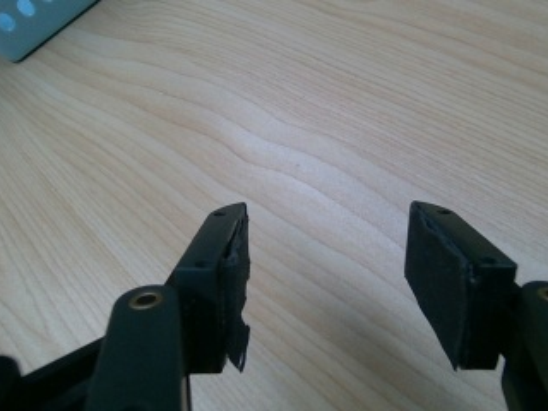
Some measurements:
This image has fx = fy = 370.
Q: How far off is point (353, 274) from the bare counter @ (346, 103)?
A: 8.7 cm
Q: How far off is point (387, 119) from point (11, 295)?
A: 18.2 cm
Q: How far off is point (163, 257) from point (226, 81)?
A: 10.2 cm
